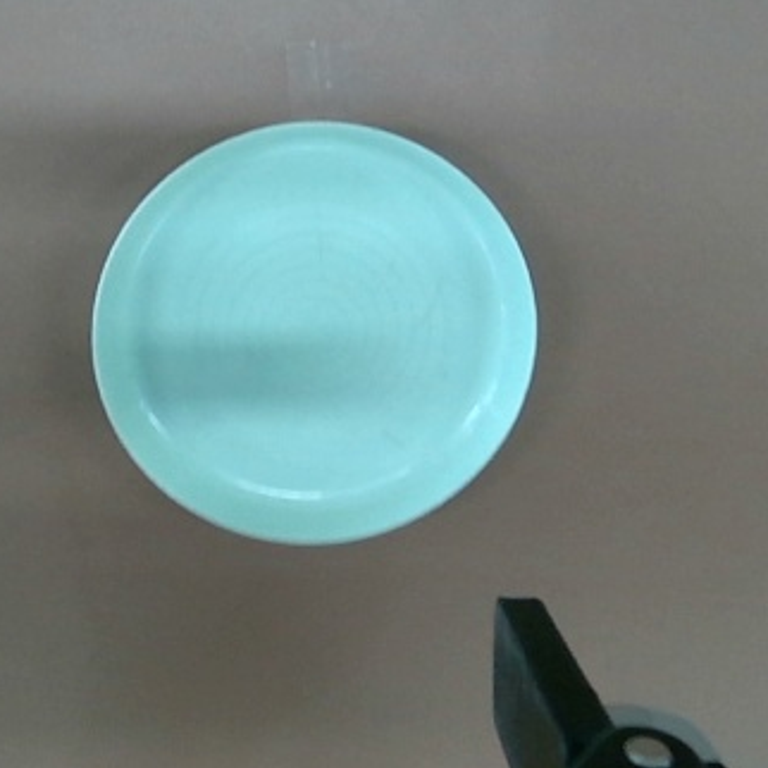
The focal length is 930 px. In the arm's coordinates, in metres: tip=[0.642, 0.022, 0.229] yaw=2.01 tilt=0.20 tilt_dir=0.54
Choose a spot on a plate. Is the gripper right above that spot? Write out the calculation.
Plate: pixel (316, 306)
Spot straight below the gripper: (242, 261)
Error right in the image ≈ 0.031 m
Error up in the image ≈ -0.021 m
Image right, in the arm's axes = (cos(yaw), sin(yaw)) = (cos(2.01), sin(2.01)) = (-0.425, 0.905)
Image up, in the arm's axes = (-sin(yaw), cos(yaw)) = (-0.905, -0.425)
Move = error right × image right + error up × image up = 0.031 × (-0.425, 0.905) + (-0.021) × (-0.905, -0.425) = (0.006, 0.037) m
Goal = tip + move = (0.642, 0.022) + (0.006, 0.037) = (0.648, 0.059) m
Distance to move = √(0.006² + 0.037²) = 0.037 m
Lined up (within 0.02 m)? 0.037 ≥ 0.02, so no
